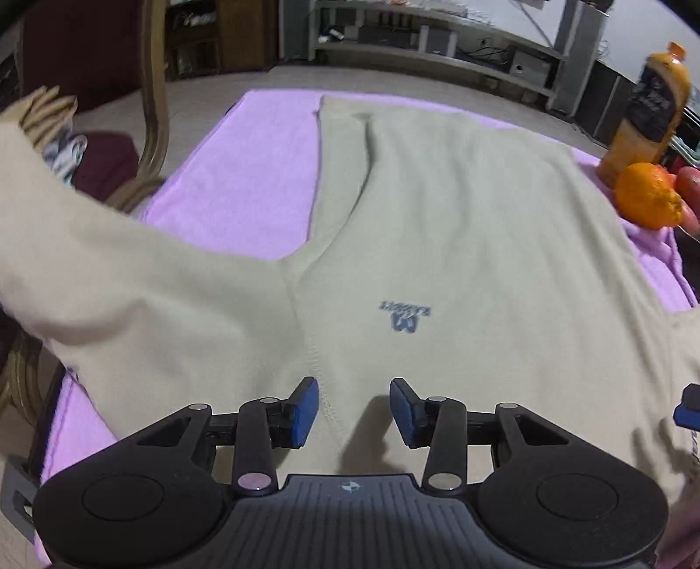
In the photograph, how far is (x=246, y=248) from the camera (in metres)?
0.230

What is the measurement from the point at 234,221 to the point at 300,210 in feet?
0.181

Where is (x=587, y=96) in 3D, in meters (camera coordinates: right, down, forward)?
(1.657, -1.492, 1.458)

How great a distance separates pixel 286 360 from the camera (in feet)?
0.587

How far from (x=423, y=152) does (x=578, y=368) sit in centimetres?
26.6

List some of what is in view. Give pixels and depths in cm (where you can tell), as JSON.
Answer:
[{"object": "purple cover", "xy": [245, 174], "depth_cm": 28.6}, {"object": "orange", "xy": [647, 201]}, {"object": "beige sweatshirt", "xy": [460, 228], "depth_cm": 25.6}]

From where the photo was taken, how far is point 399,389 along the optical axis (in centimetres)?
13.0

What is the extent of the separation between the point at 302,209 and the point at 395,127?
0.645 ft

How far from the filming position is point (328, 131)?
13.25 inches

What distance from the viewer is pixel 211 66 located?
1602 millimetres

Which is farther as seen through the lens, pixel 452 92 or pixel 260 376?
pixel 452 92

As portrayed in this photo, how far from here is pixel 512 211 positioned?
27.9cm

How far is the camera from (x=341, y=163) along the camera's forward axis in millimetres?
300

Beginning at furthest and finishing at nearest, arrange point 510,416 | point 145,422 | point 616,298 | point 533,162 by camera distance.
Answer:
point 533,162 > point 616,298 > point 145,422 > point 510,416

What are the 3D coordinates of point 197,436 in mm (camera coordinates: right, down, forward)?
(-42, 34, 76)

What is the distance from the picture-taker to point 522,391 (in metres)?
0.178

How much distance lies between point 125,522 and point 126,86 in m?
0.446

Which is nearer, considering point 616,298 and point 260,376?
point 260,376
